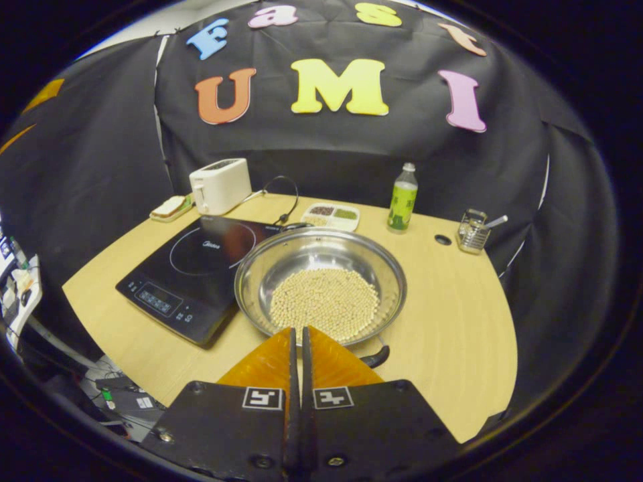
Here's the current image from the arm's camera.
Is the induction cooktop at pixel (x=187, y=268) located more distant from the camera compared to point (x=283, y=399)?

Yes.

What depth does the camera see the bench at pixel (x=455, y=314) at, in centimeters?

33.9

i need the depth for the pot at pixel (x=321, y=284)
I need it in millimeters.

393

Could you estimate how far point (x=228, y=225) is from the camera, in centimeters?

49.2

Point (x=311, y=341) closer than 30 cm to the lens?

Yes.

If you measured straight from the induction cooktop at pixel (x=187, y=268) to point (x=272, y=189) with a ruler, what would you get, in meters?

0.597

